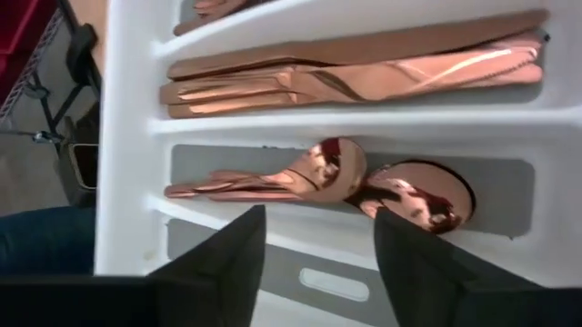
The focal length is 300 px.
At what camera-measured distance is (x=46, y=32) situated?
1384 millimetres

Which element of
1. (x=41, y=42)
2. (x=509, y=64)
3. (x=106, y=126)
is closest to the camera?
(x=509, y=64)

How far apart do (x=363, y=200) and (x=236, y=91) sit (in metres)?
0.11

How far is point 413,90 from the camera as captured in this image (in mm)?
143

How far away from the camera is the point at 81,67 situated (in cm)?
30.7

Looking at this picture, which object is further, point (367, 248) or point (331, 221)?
point (331, 221)

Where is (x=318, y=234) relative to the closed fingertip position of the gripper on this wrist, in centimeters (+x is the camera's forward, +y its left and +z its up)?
(4.0, -0.3, -1.7)

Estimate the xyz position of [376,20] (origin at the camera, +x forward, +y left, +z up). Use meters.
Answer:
(0.148, -0.043, 0.073)

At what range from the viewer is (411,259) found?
7.7 cm

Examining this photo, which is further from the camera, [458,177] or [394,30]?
[394,30]

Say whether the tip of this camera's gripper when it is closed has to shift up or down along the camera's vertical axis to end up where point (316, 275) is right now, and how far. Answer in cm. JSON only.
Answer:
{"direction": "down", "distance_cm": 4.7}

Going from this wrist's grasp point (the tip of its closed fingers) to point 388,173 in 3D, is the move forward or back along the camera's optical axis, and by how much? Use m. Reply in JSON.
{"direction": "forward", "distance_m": 0.027}

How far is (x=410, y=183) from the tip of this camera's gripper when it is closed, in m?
0.05

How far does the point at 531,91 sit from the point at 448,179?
0.169 ft

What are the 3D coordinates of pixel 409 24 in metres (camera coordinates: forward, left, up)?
(0.145, -0.059, 0.070)

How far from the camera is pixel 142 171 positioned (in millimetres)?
223

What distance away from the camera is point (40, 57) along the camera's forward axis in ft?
4.88

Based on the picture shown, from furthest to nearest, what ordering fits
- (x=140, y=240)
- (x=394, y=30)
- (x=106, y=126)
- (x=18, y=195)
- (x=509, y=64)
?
1. (x=18, y=195)
2. (x=140, y=240)
3. (x=106, y=126)
4. (x=394, y=30)
5. (x=509, y=64)

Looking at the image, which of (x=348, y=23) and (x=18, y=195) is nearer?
(x=348, y=23)

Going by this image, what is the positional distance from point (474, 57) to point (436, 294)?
0.11 m

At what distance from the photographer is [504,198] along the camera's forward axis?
13.0 centimetres

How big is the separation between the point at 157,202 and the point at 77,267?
568 mm

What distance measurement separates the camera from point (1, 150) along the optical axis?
229.0 centimetres

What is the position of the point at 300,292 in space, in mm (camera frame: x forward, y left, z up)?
(180, -6, -79)

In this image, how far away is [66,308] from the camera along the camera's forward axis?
0.04 m

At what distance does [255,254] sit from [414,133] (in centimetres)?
8.8
